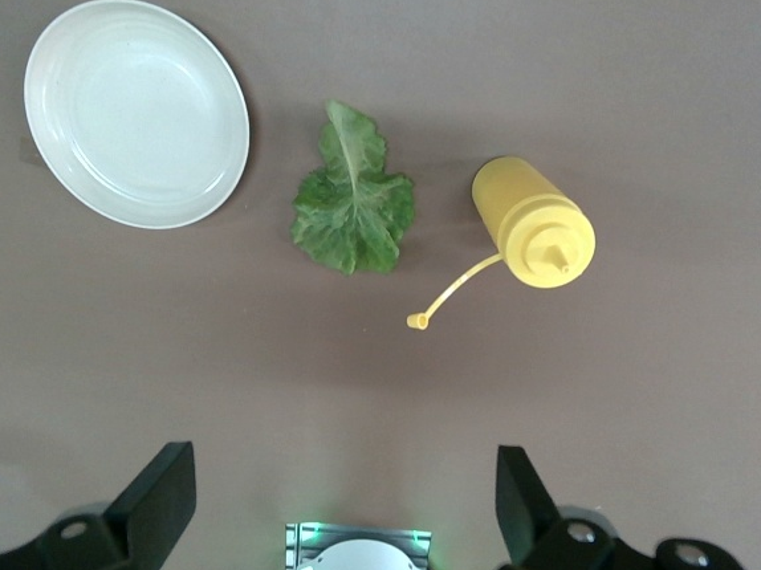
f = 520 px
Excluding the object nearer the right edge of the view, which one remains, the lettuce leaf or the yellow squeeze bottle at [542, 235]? The lettuce leaf
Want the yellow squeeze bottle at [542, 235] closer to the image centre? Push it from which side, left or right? Right
